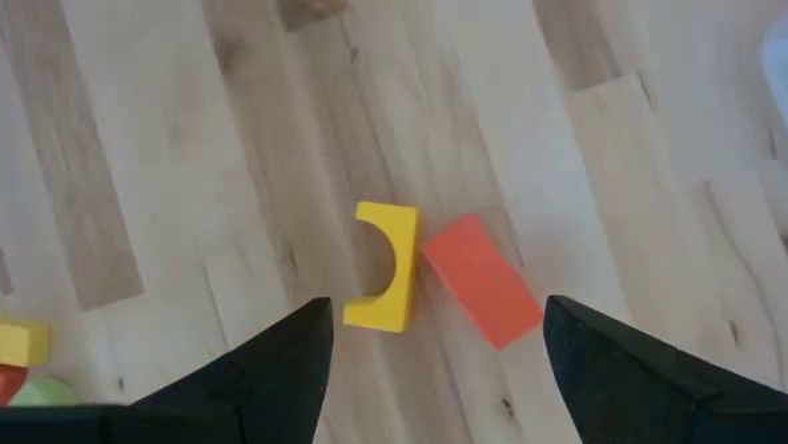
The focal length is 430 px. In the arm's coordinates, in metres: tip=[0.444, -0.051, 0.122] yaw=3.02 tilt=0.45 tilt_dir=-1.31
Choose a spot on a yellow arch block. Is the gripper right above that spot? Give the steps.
Yellow arch block: pixel (405, 270)
Where the gripper would land: (456, 293)
Offset right in the picture ≈ -0.025 m
Offset up in the picture ≈ 0.011 m
Picture right, in the arm's axes = (cos(yaw), sin(yaw)) = (cos(3.02), sin(3.02)) = (-0.993, 0.121)
Picture up, in the arm's axes = (-sin(yaw), cos(yaw)) = (-0.121, -0.993)
Move = offset right · picture right + offset up · picture up = -0.025 · (-0.993, 0.121) + 0.011 · (-0.121, -0.993) = (0.023, -0.014) m
Goal = tip + move = (0.444, -0.051) + (0.023, -0.014) = (0.467, -0.065) m
Length of the move = √(0.023² + (-0.014)²) = 0.027 m
Lined up (within 0.02 m)? 0.027 ≥ 0.02, so no
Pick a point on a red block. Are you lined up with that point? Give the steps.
Red block: pixel (481, 279)
Where the gripper would land: (456, 293)
Offset right in the picture ≈ 0.011 m
Offset up in the picture ≈ 0.006 m
Picture right, in the arm's axes = (cos(yaw), sin(yaw)) = (cos(3.02), sin(3.02)) = (-0.993, 0.121)
Picture up, in the arm's axes = (-sin(yaw), cos(yaw)) = (-0.121, -0.993)
Move = offset right · picture right + offset up · picture up = 0.011 · (-0.993, 0.121) + 0.006 · (-0.121, -0.993) = (-0.012, -0.005) m
Goal = tip + move = (0.444, -0.051) + (-0.012, -0.005) = (0.432, -0.056) m
Length of the move = √((-0.012)² + (-0.005)²) = 0.013 m
Lined up (within 0.02 m)? 0.013 < 0.02, so yes
